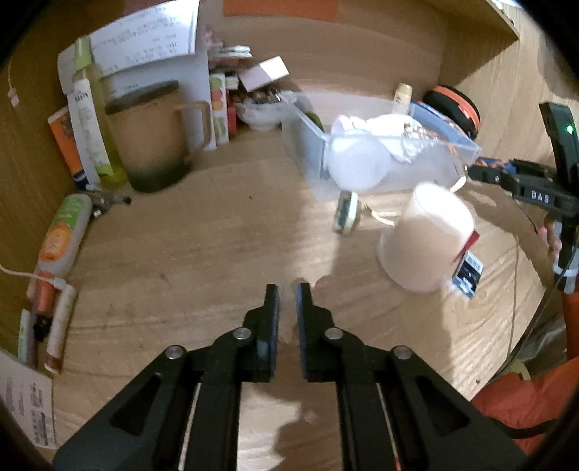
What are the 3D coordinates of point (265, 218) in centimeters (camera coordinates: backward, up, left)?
(-20.2, 1.4, 2.0)

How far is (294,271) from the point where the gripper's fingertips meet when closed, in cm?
3.5

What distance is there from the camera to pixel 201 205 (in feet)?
0.689

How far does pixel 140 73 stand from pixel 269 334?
1.019 ft

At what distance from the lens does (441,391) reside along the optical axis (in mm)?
43

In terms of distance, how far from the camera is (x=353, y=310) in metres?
0.144

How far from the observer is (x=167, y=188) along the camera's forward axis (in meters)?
0.230

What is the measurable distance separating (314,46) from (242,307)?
0.441 meters

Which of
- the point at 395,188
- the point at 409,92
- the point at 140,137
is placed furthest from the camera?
the point at 409,92

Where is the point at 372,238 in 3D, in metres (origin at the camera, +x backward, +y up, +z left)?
(-0.190, -0.004, -0.077)

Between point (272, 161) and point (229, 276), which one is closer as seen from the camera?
point (229, 276)

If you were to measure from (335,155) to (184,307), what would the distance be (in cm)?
17.0

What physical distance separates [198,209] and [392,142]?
19.9 centimetres

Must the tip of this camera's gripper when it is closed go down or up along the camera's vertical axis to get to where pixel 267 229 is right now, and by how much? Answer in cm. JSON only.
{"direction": "up", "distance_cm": 3.8}

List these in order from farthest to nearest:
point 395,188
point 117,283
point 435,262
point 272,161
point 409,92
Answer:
point 409,92 → point 272,161 → point 395,188 → point 117,283 → point 435,262

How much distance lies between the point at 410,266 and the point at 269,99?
0.960ft

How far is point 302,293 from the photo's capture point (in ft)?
0.358

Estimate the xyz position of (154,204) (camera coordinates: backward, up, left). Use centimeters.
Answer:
(-21.1, 3.1, 14.6)

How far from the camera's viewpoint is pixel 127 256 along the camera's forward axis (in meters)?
0.164

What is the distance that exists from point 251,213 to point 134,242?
0.394 ft

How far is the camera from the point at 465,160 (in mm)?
216

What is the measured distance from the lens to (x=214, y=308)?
0.141 metres

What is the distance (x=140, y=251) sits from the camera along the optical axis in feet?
0.554

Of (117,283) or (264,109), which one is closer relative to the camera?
(117,283)

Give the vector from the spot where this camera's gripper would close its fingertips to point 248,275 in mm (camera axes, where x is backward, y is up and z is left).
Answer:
(-30, 4, 29)

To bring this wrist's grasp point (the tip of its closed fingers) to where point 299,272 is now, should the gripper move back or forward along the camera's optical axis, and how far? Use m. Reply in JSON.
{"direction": "forward", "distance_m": 0.034}
